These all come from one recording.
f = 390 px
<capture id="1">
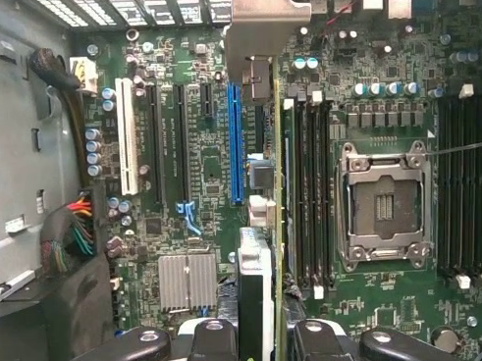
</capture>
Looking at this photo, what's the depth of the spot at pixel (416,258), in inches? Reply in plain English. The camera sees the spot at pixel (416,258) at a depth of 12.2 in.
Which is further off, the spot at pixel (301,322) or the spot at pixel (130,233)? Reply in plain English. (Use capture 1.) In terms of distance to the camera, between the spot at pixel (301,322) and the spot at pixel (130,233) the larger belongs to the spot at pixel (130,233).
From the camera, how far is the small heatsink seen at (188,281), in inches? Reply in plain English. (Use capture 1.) The camera sees the small heatsink seen at (188,281) at a depth of 12.0 in.
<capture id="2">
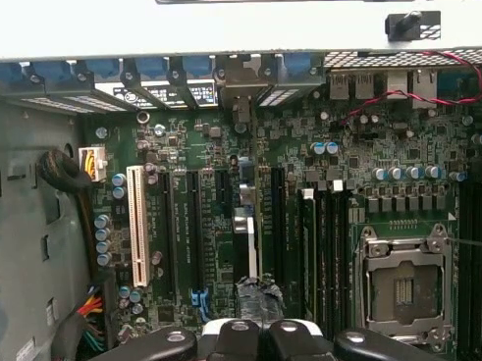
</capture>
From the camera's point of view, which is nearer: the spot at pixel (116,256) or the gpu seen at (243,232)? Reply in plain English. In this photo, of the spot at pixel (116,256) and the gpu seen at (243,232), the one closer to the camera is the gpu seen at (243,232).
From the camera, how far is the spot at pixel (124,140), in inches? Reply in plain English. From the look of it, the spot at pixel (124,140) is 10.9 in from the camera.
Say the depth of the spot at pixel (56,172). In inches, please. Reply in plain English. Relative to the camera, the spot at pixel (56,172) sits at a depth of 8.4 in.
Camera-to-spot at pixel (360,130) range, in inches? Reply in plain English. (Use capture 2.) The range from the camera to the spot at pixel (360,130) is 11.2 in.
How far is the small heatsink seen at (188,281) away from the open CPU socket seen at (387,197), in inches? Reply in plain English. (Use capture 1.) The small heatsink seen at (188,281) and the open CPU socket seen at (387,197) sit about 6.7 in from each other.
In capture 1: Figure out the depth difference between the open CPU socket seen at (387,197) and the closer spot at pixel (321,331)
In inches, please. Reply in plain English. The front-to-back separation from the spot at pixel (321,331) back to the open CPU socket seen at (387,197) is 7.9 in.
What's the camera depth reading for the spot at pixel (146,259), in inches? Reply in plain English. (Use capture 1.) From where the picture was taken, the spot at pixel (146,259) is about 11.9 in away.
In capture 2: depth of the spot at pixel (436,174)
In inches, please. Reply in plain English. Seen from the camera, the spot at pixel (436,174) lies at a depth of 11.1 in.
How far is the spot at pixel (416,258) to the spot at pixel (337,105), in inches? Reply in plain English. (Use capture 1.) The segment joining the spot at pixel (416,258) and the spot at pixel (337,105) has a length of 5.4 in.
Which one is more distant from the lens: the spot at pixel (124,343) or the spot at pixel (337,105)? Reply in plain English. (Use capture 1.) When the spot at pixel (124,343) and the spot at pixel (337,105) are compared by camera distance, the farther is the spot at pixel (337,105).
